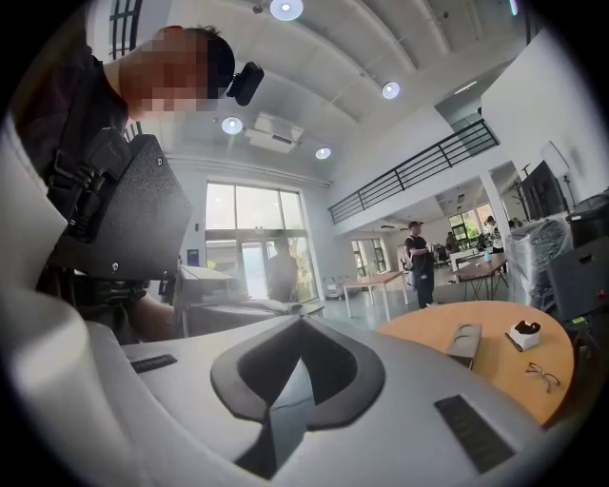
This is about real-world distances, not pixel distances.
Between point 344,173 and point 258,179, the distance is 4003 mm.
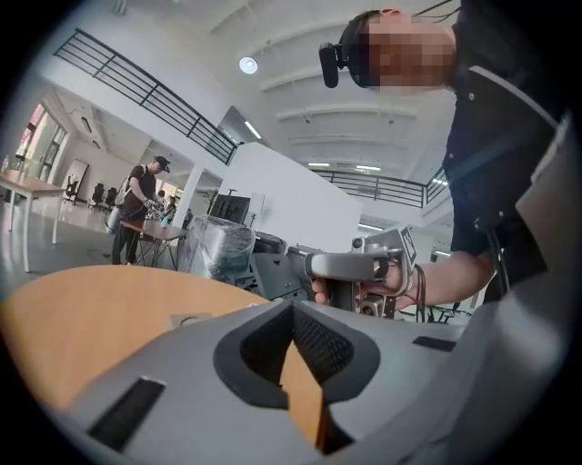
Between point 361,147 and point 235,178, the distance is 6371 mm.
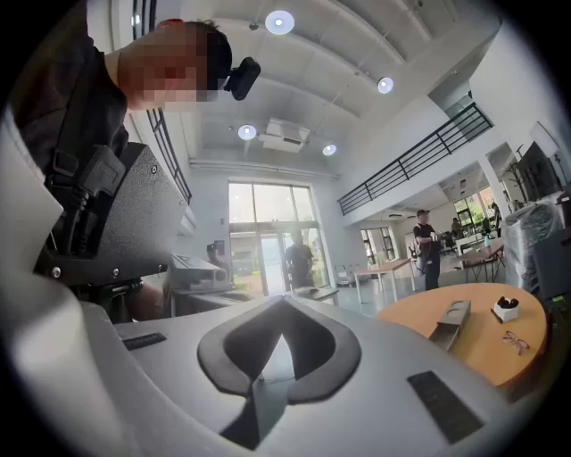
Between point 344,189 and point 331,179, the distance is 1067 mm.
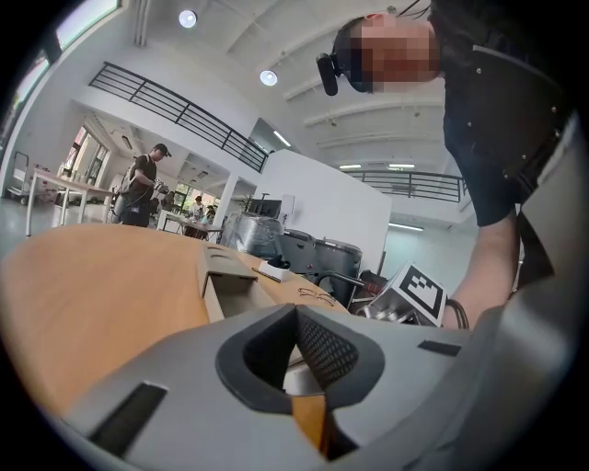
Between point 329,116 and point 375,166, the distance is 3813 mm.
